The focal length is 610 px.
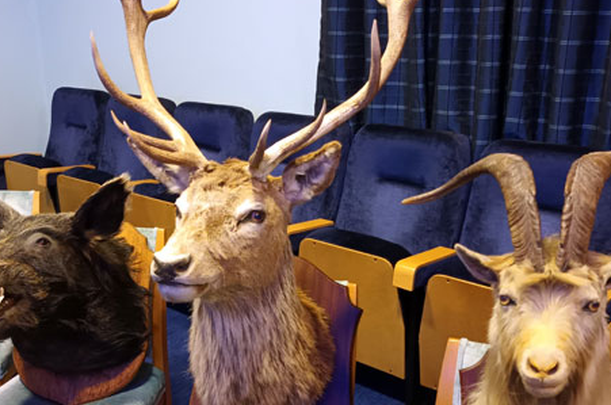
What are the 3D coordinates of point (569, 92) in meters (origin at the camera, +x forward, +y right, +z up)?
(2.30, 1.00, 0.42)

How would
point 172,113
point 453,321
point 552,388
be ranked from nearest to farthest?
point 552,388 < point 453,321 < point 172,113

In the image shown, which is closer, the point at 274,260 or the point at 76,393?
the point at 274,260

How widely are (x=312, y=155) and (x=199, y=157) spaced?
218 millimetres

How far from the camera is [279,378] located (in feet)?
3.71

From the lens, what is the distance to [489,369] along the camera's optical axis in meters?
0.91

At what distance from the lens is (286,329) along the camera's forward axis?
114 cm

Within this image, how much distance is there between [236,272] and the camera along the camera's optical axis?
1.08 m

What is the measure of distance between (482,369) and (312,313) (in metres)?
0.36

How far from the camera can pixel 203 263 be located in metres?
1.02

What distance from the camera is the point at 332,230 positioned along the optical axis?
92.6 inches

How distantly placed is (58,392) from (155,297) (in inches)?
11.9

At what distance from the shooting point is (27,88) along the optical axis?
4747 mm

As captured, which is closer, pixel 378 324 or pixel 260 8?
pixel 378 324

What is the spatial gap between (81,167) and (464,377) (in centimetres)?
287

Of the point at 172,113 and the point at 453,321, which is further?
the point at 172,113

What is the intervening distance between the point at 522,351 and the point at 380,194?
5.72 feet

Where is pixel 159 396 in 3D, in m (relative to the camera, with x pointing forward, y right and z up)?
(1.56, -0.37, -0.49)

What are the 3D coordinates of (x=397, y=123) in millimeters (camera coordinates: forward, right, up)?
(2860, 434, 370)

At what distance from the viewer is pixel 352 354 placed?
1236mm

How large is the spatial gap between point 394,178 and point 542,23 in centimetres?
84

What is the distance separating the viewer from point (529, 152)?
2110 mm

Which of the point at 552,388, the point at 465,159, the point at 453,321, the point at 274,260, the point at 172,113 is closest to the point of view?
the point at 552,388
